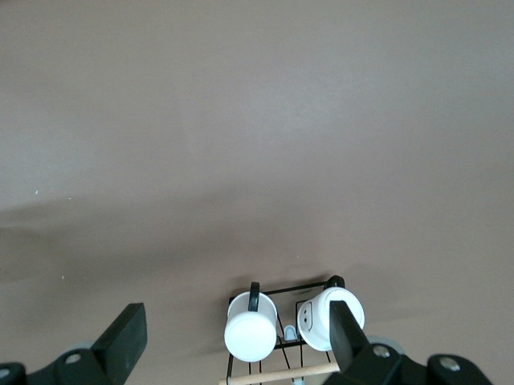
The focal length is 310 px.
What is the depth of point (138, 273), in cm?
65.3
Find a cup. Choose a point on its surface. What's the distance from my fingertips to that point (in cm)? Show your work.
Where the fingertips would meet: at (238, 306), depth ≈ 16.4 cm
Cup: at (250, 329), depth ≈ 51.8 cm
Ahead = object depth − fingertip depth = 51.8 − 16.4 = 35.4 cm
Right of the fingertips ≈ -0.3 cm
Down from the fingertips ≈ 16.7 cm
Distance = √(ahead² + right² + down²) = √(35.4² + (-0.3)² + 16.7²) = 39.1 cm
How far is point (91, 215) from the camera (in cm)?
63.0
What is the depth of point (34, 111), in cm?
59.1
